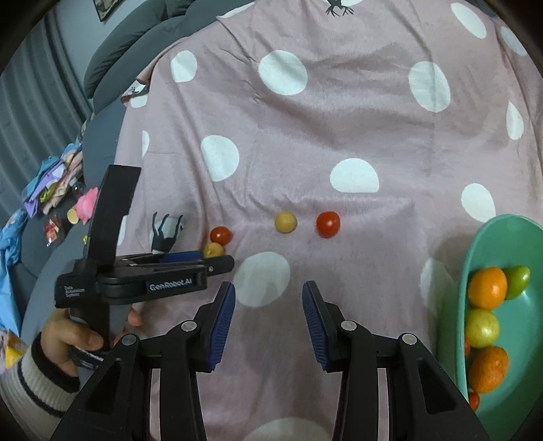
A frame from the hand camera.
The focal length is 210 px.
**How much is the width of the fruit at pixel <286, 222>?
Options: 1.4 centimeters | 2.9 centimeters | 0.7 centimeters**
2.9 centimeters

